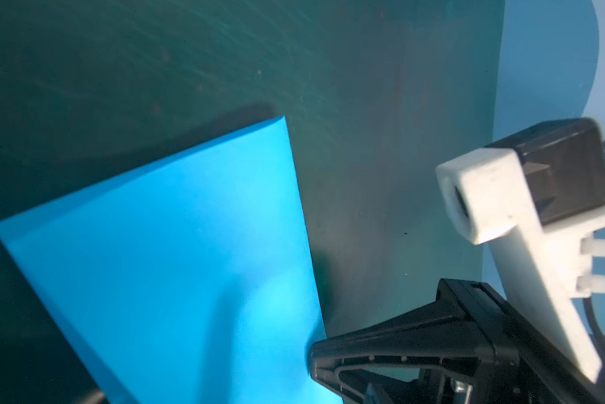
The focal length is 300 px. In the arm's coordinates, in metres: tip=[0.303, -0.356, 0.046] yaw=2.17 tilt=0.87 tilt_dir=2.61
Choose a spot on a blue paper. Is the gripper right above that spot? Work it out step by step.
Blue paper: at (164, 263)
Spot straight below the gripper: (223, 345)
Gap right in the picture ≈ -0.022 m
Gap up in the picture ≈ 0.035 m
Picture right, in the arm's axes = (cos(yaw), sin(yaw)) = (cos(2.17), sin(2.17)) = (-0.564, 0.826)
Picture up, in the arm's axes = (-sin(yaw), cos(yaw)) = (-0.826, -0.564)
Move = gap right · picture right + gap up · picture up = -0.022 · (-0.564, 0.826) + 0.035 · (-0.826, -0.564) = (-0.017, -0.038) m
New position = tip + move = (0.303, -0.356) + (-0.017, -0.038) = (0.286, -0.394) m
Length of the move = √((-0.017)² + (-0.038)²) = 0.042 m
Lined up (within 0.02 m)? 0.042 ≥ 0.02, so no
